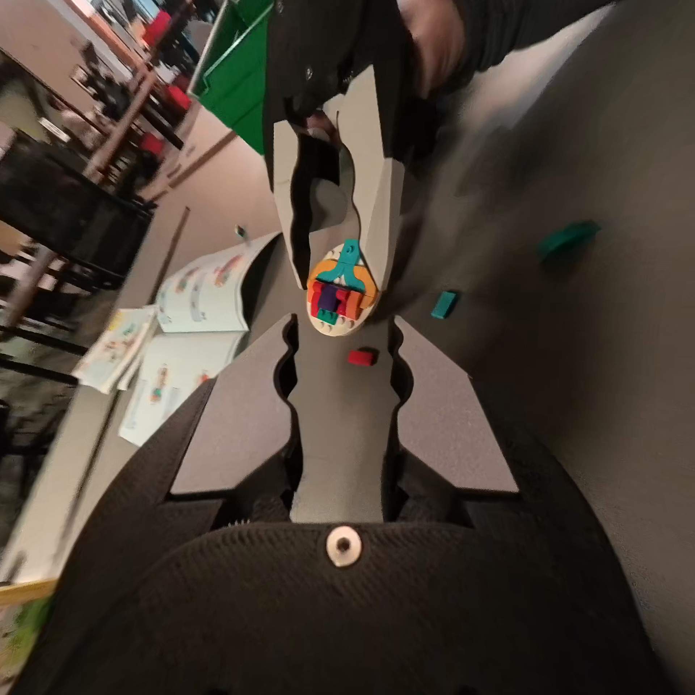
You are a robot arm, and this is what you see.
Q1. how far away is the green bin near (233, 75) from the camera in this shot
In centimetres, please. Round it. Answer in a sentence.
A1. From where the picture was taken, the green bin near (233, 75) is about 32 centimetres away.

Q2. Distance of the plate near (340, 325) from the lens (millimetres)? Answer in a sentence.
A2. From where the picture was taken, the plate near (340, 325) is about 185 millimetres away.

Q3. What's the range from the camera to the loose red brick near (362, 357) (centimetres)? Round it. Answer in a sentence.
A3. From where the picture was taken, the loose red brick near (362, 357) is about 18 centimetres away.

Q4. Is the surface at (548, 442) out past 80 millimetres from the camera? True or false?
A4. true

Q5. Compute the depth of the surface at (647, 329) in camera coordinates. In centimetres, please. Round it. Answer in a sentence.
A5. The z-distance from the camera to the surface at (647, 329) is 12 centimetres.

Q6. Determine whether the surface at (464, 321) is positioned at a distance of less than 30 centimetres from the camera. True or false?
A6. true

